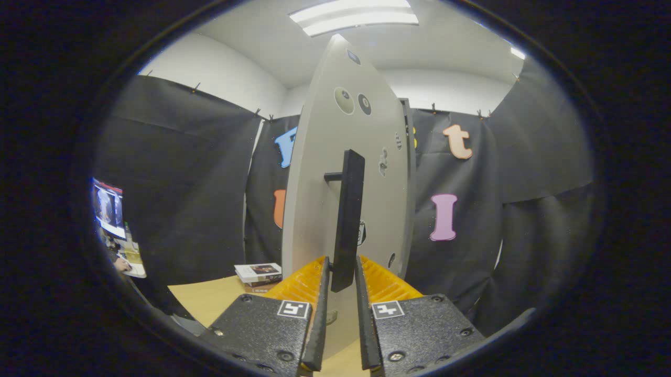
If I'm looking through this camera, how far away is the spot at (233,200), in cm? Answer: The spot at (233,200) sits about 106.2 cm away.
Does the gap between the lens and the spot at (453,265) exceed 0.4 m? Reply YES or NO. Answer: YES.
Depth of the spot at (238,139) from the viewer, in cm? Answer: Roughly 110.7 cm.
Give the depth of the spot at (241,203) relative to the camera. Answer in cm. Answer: Roughly 112.6 cm.
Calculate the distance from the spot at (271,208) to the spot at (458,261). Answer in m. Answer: Just about 1.293 m.
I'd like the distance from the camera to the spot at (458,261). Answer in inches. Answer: Its depth is about 29.3 in.
